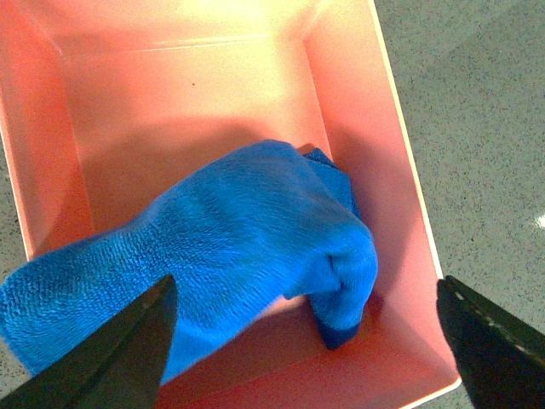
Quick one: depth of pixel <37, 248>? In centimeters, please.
17.5cm

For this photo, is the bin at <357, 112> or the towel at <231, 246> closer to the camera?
the towel

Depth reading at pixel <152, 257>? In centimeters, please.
16.8cm

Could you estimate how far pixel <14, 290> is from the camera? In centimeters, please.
15.1cm

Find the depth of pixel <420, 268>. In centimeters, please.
23.8cm

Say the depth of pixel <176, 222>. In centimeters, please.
17.6cm

